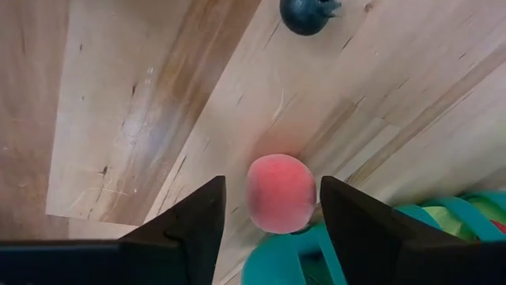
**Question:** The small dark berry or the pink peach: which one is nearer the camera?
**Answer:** the small dark berry

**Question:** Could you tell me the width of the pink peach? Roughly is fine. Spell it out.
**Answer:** three centimetres

